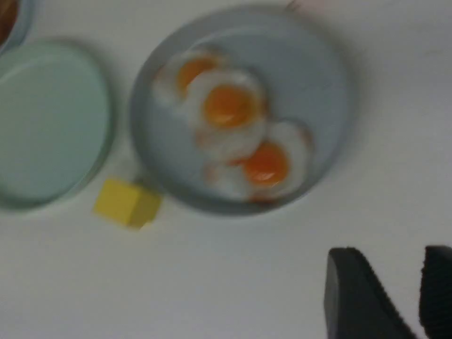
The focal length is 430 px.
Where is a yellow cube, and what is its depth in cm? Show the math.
Pixel: (128, 204)
Edges: (100, 192), (155, 215)
Apparent span = √((155 - 100)² + (215 - 192)²) = 60 px
Real span ≈ 4.9 cm
Distance from the camera = focal length · real span / apparent span = 430 · 4.9 / 60 = 35.1 cm
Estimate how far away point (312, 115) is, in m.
0.332
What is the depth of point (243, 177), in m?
0.335
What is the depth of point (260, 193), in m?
0.328
